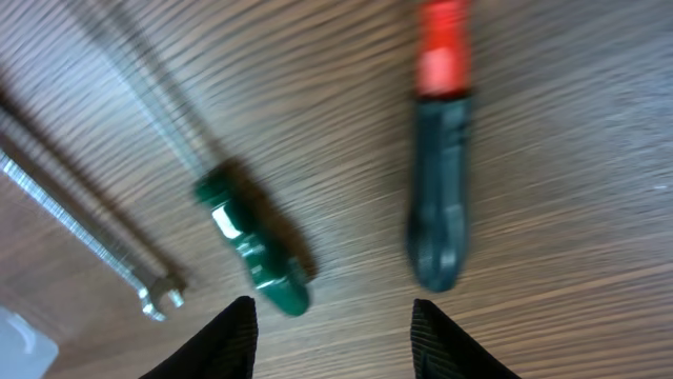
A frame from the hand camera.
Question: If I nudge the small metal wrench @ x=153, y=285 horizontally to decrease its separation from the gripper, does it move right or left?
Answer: Right

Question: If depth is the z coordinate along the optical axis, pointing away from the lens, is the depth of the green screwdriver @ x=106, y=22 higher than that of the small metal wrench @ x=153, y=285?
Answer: No

